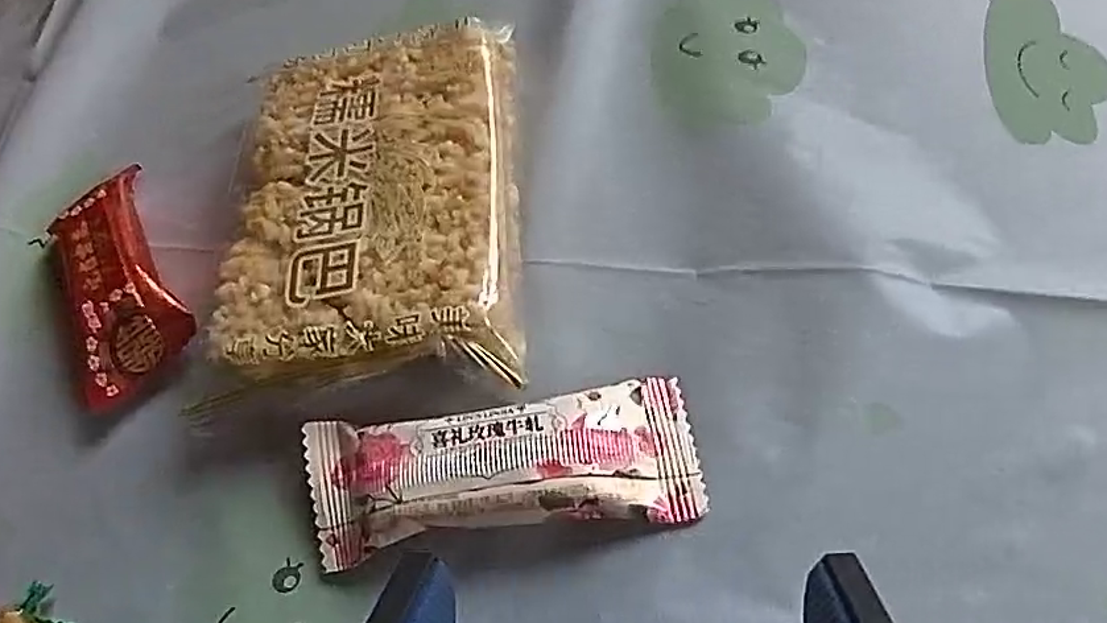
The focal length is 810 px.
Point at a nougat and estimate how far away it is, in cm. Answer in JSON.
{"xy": [502, 474], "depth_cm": 15.8}
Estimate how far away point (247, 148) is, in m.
0.197
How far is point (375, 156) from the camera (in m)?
0.189
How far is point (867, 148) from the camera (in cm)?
20.0
